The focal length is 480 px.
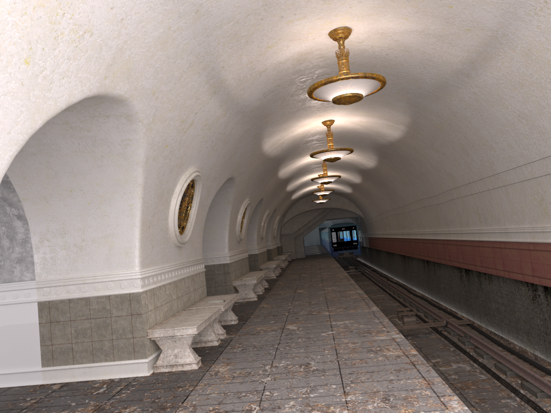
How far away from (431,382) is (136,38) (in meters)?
3.96

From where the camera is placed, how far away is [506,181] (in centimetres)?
813

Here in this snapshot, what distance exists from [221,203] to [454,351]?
5976mm

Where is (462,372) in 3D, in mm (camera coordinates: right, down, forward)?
(3191, 2833, 8145)

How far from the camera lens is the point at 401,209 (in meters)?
17.7

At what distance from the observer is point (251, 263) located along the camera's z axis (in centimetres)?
1760

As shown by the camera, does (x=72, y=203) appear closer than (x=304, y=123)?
Yes

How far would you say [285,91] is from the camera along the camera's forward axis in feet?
26.1

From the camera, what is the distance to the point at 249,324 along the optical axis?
839cm

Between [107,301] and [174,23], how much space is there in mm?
3309

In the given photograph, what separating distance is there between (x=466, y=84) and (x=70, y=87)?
5.57 meters

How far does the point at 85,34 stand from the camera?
3.37 meters

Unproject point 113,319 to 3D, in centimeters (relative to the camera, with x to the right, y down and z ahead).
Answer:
(-193, 134, 567)

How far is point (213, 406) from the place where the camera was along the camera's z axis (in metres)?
4.27

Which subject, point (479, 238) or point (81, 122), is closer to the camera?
point (81, 122)

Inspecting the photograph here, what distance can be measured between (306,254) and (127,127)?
111ft

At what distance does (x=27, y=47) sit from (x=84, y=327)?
147 inches

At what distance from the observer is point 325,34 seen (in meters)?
6.17

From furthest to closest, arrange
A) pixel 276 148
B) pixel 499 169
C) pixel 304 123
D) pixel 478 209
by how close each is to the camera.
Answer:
pixel 276 148
pixel 304 123
pixel 478 209
pixel 499 169

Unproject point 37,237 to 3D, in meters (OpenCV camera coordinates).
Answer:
(-2.87, 0.38, 5.77)

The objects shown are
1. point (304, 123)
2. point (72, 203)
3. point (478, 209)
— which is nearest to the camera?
point (72, 203)

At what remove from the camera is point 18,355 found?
5.73 m

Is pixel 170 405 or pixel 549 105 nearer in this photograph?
pixel 170 405
